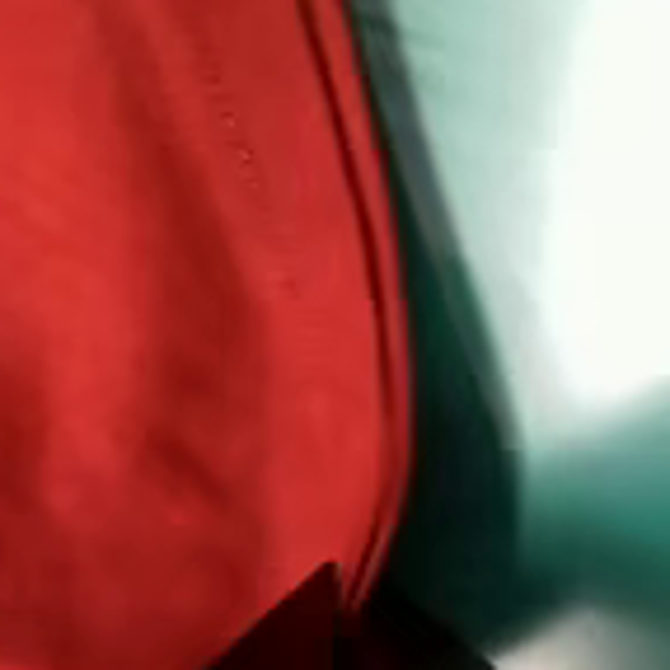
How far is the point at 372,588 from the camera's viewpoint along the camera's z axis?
14.9cm

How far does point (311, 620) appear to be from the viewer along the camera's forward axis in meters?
0.14

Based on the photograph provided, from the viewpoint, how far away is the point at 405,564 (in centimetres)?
15.7

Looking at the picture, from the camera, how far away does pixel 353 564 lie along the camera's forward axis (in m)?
0.16
